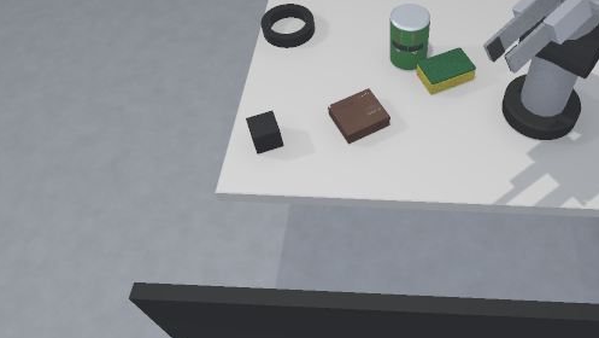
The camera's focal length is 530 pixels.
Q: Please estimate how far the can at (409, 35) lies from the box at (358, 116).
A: ~174 millimeters.
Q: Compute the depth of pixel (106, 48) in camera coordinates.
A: ~2410 millimeters.
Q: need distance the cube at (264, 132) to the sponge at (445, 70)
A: ~350 millimeters.
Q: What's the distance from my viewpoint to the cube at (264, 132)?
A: ~909 millimeters.
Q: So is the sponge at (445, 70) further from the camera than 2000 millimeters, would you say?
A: No.
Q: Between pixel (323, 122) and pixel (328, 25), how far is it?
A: ~257 millimeters.
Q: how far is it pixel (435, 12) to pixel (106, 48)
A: ~1725 millimeters.
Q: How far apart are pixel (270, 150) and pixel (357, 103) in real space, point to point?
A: ~173 millimeters.
